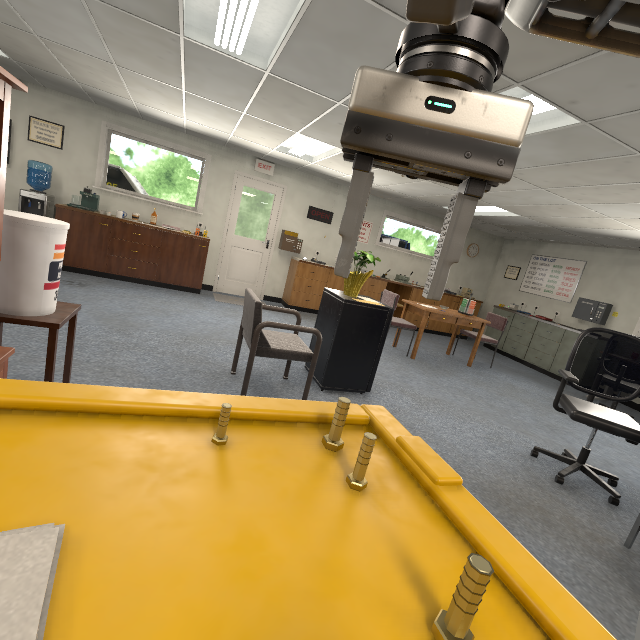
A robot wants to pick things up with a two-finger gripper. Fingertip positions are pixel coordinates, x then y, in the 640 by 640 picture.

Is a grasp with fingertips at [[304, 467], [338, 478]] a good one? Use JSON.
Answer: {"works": false, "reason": "misses"}

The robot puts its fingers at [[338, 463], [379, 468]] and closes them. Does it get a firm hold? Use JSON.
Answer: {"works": true}

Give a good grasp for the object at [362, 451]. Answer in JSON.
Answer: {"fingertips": [[335, 465], [384, 471]]}

